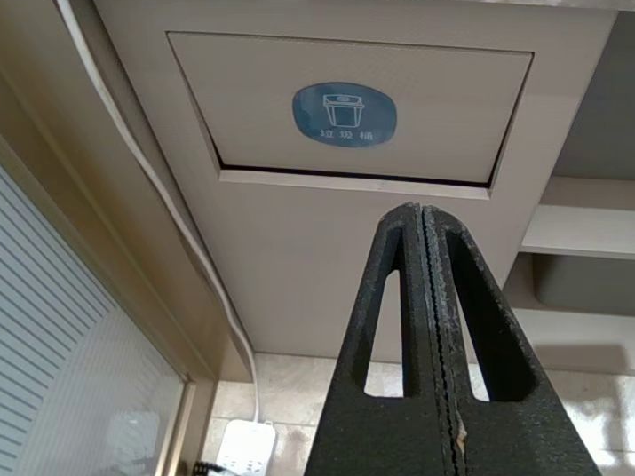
Check whether the distance from the camera to point (x=32, y=350) exceeds 40 inches. (yes/no)
=> no
Check whether the distance from the camera to point (x=43, y=357) exceeds 12 inches. (yes/no)
=> yes
Check whether the distance from the camera to point (x=262, y=225) exceeds 69 inches. (yes/no)
=> no
Check whether the distance from the camera to point (x=444, y=113) exceeds 10 inches. (yes/no)
=> yes
